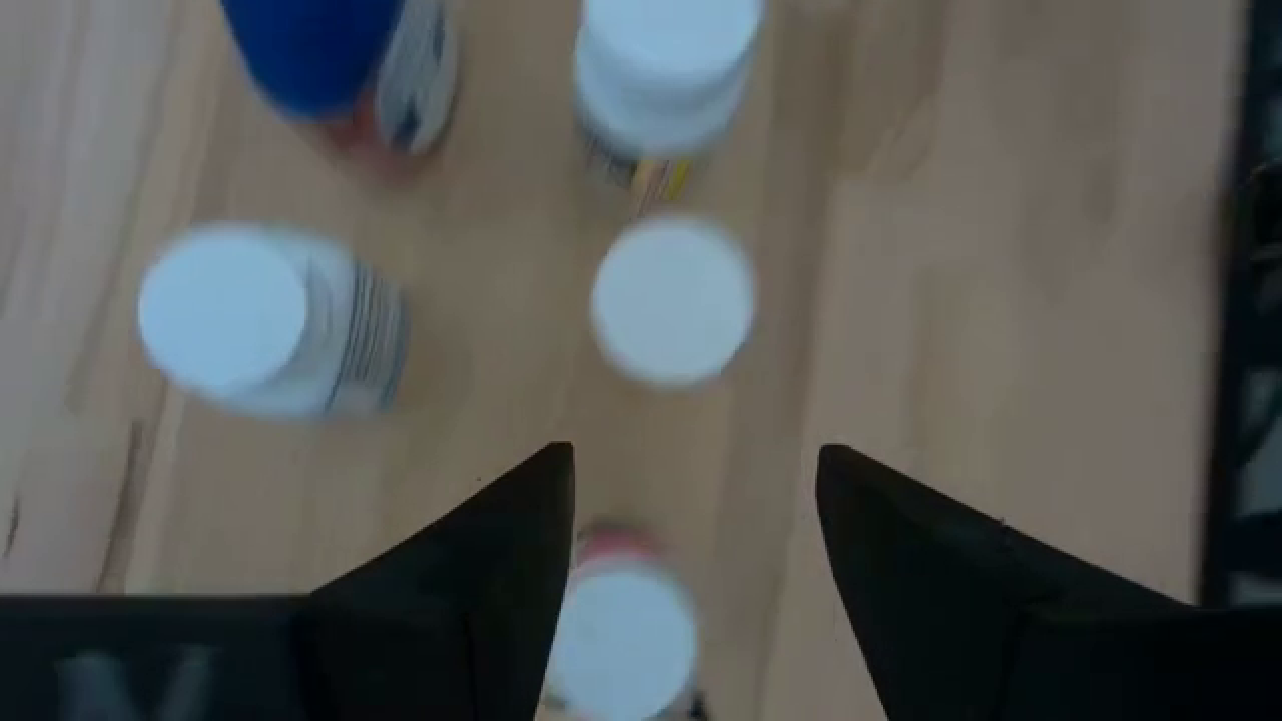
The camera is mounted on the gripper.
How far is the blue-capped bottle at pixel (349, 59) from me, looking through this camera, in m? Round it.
0.17
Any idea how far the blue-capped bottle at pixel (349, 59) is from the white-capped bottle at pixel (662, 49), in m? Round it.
0.08
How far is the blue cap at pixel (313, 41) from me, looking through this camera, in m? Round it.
0.16
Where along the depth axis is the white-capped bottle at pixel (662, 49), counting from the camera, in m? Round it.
0.15
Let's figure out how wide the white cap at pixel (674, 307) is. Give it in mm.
45
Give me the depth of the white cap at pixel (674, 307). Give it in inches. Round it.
7
